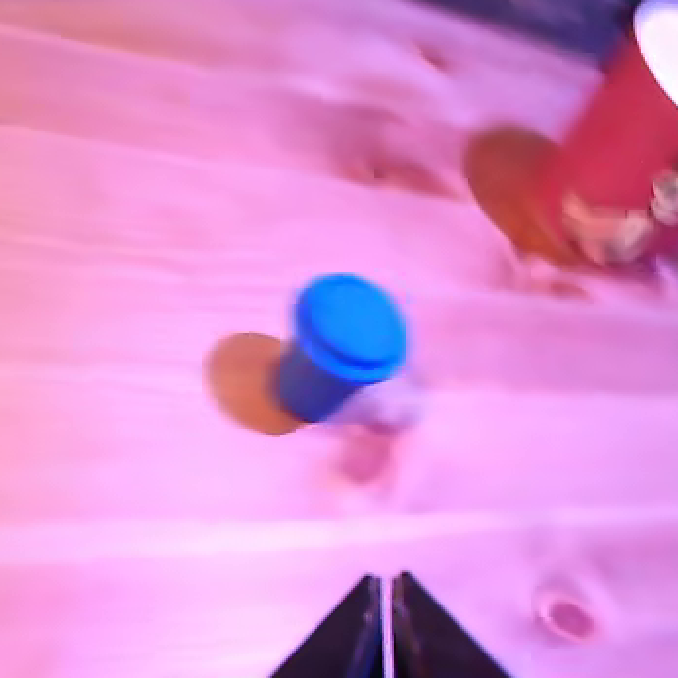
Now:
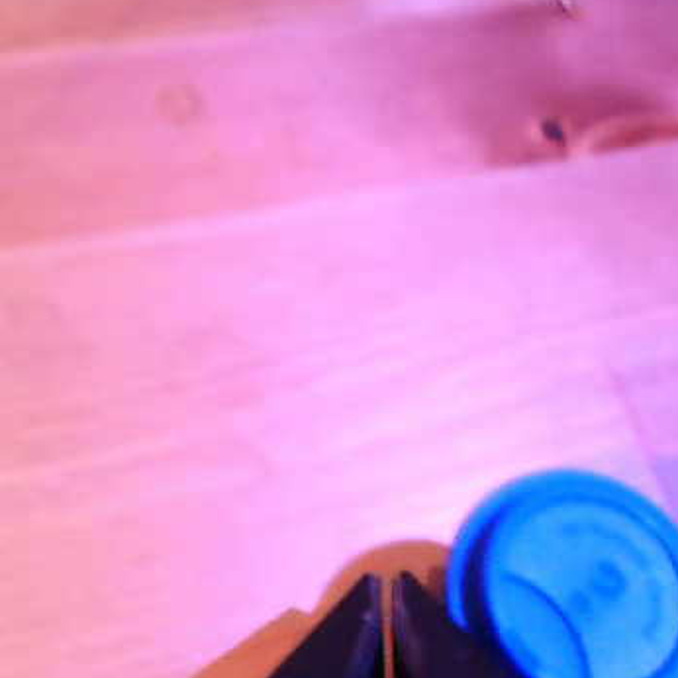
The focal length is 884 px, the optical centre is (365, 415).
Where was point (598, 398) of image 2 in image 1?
hidden
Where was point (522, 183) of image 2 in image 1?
[354, 191]
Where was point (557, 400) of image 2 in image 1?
hidden
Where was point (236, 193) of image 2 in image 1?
[197, 147]
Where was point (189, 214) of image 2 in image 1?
[169, 150]
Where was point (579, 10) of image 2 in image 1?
[402, 120]
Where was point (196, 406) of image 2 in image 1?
[160, 240]
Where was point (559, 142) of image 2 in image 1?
[378, 178]
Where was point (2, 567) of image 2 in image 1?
[44, 281]
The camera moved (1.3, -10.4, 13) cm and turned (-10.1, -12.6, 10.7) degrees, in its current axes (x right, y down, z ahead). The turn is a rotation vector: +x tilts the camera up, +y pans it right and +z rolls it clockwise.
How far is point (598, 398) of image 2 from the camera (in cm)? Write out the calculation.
Same point in image 1: hidden, so can't triangulate
Estimated depth ~ 18.3 cm
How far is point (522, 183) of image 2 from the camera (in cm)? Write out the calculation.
Same point in image 1: (354, 191)
Lens distortion: small
With the camera's turn undone = (354, 191) rotated by (10.1, 12.6, -10.7) degrees = (495, -2)
Shift in y = -2 - 183 = -185 px
Pixels from centre = -2 - 415 = -417 px
Depth = (focal length * move down - pixels from centre * move ahead) / shift = (884 * (-10.4) - (-417) * 13) / (-185) = (-9193.6 - (-5421)) / (-185) = -3772.6 / (-185) = 20.4 cm
